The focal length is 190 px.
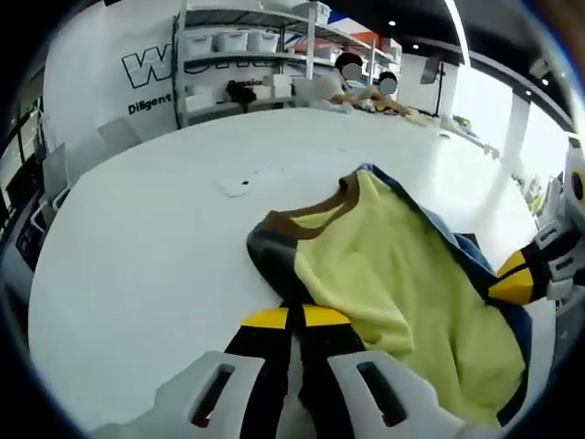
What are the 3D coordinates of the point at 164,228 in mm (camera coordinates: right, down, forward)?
(-156, 10, 190)

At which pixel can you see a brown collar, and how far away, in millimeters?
(314, 211), 203 millimeters

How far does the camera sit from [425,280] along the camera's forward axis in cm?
12.6

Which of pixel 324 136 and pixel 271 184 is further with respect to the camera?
pixel 324 136

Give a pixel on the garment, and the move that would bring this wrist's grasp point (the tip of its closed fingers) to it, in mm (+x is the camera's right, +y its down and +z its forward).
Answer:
(384, 265), offset (70, -15, 12)

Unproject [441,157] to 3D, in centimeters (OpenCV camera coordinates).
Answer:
(45.2, -19.3, 46.2)

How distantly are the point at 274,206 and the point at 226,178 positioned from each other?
10.6 centimetres

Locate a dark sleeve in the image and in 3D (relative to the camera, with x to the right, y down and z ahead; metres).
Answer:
(270,251), at (-0.019, 0.024, 0.140)

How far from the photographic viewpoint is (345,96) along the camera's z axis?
1.17 meters

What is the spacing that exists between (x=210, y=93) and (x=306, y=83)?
88.8 centimetres

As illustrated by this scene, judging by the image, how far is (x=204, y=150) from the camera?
38.3 centimetres

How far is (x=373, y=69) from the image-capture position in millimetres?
2473

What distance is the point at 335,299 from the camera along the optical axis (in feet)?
0.34

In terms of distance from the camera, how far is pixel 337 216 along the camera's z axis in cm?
17.9

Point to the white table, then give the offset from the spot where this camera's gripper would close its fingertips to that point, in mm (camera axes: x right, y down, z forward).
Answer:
(136,246), offset (-179, -20, 39)

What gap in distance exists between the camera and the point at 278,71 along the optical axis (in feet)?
7.28

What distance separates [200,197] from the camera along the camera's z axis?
0.781 feet

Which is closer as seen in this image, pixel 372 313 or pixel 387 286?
pixel 372 313

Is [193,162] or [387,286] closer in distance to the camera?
[387,286]

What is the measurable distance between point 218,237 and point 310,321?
0.14m

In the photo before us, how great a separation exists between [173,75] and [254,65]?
1105mm
